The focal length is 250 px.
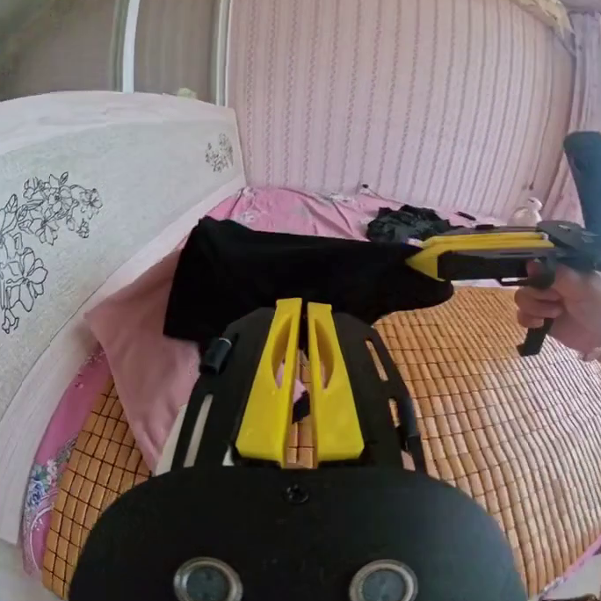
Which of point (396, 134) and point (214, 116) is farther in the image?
point (396, 134)

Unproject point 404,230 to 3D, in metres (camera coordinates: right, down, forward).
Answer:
(0.592, -0.397, 1.302)

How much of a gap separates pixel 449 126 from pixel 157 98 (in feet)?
7.490

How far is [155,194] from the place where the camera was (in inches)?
32.94

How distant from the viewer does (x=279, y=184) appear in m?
2.143

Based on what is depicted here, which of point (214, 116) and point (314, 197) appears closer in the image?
point (214, 116)

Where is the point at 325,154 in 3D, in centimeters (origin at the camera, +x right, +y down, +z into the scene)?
(21.7, -128.8, 195.6)

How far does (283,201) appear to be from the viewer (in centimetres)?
175.6

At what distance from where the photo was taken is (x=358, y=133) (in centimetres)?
182.0

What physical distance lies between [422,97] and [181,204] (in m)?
2.112

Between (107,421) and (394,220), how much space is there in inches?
62.41

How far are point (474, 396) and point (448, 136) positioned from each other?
2308 millimetres

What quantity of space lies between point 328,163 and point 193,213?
1391 mm

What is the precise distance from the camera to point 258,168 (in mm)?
2052

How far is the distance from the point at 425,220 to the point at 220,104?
71.32 inches

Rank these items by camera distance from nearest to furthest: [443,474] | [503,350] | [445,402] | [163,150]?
[443,474] < [445,402] < [503,350] < [163,150]

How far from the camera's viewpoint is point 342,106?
1677 mm

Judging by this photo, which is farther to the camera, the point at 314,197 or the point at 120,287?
the point at 314,197

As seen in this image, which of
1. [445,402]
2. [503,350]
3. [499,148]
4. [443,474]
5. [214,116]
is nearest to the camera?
[443,474]

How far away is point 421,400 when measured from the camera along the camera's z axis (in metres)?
0.526

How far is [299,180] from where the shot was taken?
2121mm

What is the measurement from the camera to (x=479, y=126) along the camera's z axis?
160.1 centimetres

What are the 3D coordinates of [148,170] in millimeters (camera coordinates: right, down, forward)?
(-590, -501, 772)
